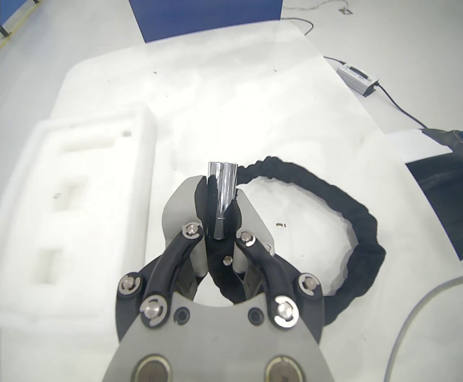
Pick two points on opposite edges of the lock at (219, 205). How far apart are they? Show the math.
True size ≈ 4.7 cm
Edges: (216, 238), (223, 162)
Size in pixels = √((223 - 216)² + (238 - 162)²) = 76 px
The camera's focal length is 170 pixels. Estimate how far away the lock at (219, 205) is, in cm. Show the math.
Distance from the camera = focal length · true size / size in pixels = 170 · 4.7 / 76 = 10.5 cm
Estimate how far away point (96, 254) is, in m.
0.19
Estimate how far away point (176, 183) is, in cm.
25.6
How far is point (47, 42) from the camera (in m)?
1.86
